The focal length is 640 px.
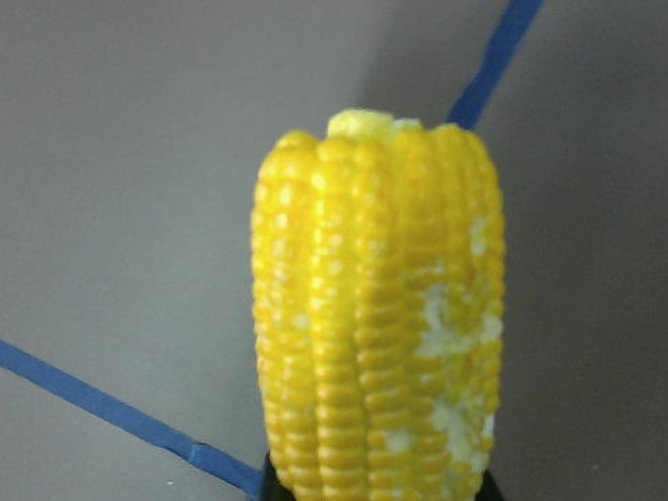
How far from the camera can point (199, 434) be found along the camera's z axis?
0.247 meters

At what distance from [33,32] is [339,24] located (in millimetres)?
113

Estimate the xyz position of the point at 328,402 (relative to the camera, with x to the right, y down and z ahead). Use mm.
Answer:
(-1, 29, 119)

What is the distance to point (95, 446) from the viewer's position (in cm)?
25.0

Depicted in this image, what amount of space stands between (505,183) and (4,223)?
0.622ft

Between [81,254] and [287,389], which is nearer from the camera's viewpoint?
[287,389]

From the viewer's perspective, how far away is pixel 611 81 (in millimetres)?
227

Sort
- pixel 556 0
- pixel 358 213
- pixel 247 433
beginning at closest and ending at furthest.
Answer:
1. pixel 358 213
2. pixel 556 0
3. pixel 247 433

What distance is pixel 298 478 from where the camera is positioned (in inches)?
4.96

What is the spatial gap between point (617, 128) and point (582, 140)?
1.3 cm

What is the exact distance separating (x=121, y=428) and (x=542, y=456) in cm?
16.3

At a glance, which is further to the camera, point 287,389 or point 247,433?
point 247,433

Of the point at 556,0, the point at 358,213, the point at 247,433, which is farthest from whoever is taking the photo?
the point at 247,433

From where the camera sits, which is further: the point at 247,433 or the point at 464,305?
the point at 247,433

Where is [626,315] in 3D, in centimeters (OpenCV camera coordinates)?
(10.7, 2.4, 23.4)

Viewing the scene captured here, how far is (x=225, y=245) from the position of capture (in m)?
0.240

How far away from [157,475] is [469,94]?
0.620 feet

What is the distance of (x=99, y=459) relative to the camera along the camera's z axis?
0.821 ft

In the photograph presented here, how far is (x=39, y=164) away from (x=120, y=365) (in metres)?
0.083

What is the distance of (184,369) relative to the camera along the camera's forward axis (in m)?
0.245

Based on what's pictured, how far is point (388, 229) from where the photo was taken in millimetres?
112

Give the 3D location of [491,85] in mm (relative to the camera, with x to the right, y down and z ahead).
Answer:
(56, -59, 229)

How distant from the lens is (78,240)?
0.793 feet
